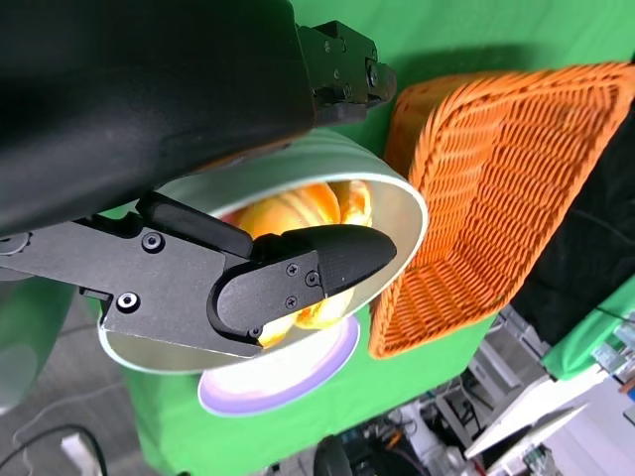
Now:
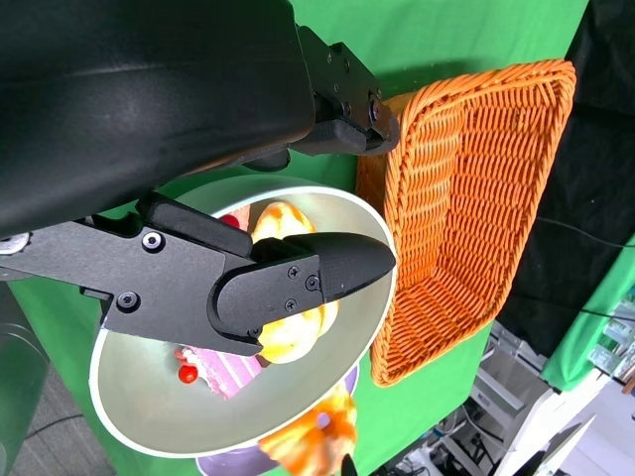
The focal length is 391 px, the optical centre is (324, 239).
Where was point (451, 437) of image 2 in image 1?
[444, 398]
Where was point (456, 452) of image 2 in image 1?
[446, 412]
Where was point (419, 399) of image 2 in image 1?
[414, 367]
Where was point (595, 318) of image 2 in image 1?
[608, 318]
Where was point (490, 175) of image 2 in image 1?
[524, 170]
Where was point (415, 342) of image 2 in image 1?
[416, 321]
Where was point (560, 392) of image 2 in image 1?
[556, 379]
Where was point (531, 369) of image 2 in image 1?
[532, 353]
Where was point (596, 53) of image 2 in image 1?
out of view
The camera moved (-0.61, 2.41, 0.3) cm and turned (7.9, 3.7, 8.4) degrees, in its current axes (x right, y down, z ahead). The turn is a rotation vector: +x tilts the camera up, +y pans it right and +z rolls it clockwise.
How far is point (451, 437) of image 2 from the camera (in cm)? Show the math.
In image 1: (444, 398)
Lens distortion: small
With the camera's turn undone = (444, 398) rotated by (-7.9, -3.7, -8.4) degrees = (451, 442)
Parallax in y = 442 - 437 = 5 px, too small to triangulate
Estimated depth ≈ 340.0 cm
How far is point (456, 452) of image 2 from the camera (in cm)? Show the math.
In image 1: (446, 412)
Lens distortion: small
With the camera's turn undone = (446, 412) rotated by (-7.9, -3.7, -8.4) degrees = (455, 457)
Parallax in y = 457 - 452 = 5 px, too small to triangulate
Estimated depth ≈ 327.8 cm
